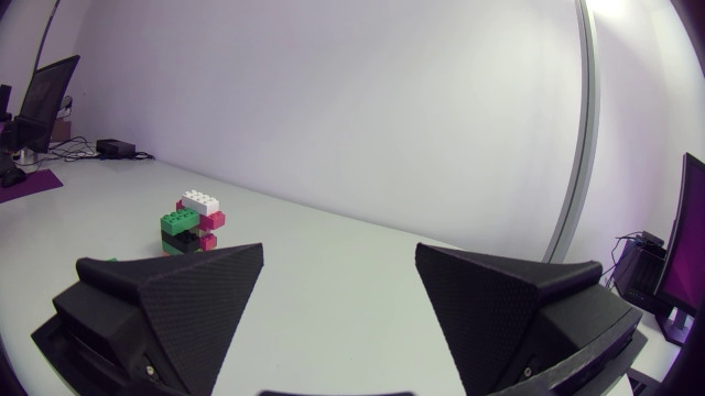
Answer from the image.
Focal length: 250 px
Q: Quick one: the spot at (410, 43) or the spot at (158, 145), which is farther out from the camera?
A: The spot at (158, 145).
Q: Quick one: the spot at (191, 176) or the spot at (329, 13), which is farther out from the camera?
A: The spot at (191, 176).
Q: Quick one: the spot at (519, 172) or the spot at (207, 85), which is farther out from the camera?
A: The spot at (207, 85).
